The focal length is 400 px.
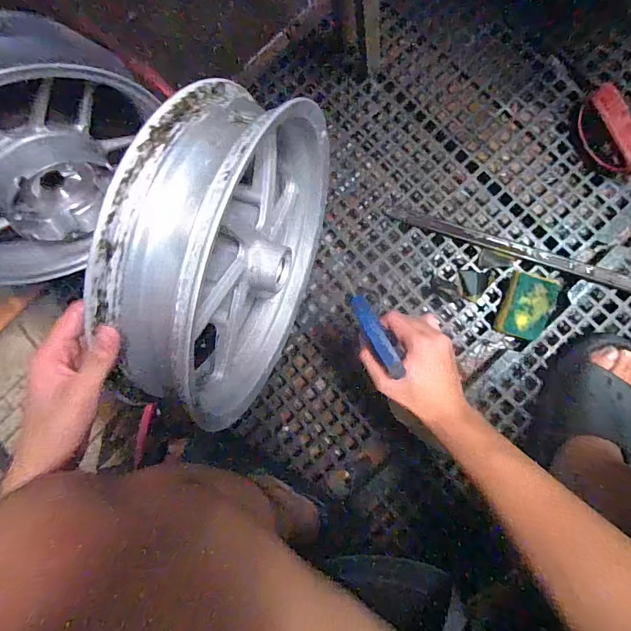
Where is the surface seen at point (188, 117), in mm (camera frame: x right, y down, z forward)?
(-112, -177, 347)

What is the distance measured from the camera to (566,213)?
0.621 metres

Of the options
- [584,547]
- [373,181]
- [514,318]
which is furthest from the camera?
[373,181]

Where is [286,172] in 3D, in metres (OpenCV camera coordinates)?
(-0.040, -0.204, 0.554)

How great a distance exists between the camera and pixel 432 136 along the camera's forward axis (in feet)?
2.158

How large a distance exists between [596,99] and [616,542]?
1.924 feet

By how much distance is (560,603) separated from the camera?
0.305m

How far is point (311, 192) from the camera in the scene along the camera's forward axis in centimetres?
59.2

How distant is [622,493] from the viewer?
1.696ft

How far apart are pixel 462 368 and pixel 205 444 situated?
42.4 centimetres

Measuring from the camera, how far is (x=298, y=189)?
58.1 centimetres

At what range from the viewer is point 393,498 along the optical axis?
2.185 feet

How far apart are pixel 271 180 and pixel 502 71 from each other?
1.574ft

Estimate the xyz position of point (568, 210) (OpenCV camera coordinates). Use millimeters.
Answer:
(411, -172, 620)

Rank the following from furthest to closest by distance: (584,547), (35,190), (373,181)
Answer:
(373,181) → (35,190) → (584,547)

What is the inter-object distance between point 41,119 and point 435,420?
588 millimetres

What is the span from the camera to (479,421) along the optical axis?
40.6cm

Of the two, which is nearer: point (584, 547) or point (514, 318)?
point (584, 547)

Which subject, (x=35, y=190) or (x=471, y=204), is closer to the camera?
(x=35, y=190)

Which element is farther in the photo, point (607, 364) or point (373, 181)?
point (373, 181)

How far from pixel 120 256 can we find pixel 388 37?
61.1 cm

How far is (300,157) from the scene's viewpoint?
534 millimetres

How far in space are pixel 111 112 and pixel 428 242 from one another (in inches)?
20.26
